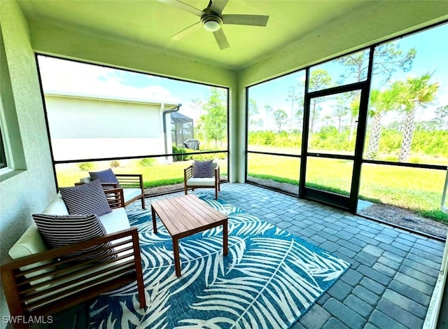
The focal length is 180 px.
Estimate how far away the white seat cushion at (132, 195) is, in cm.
307.5
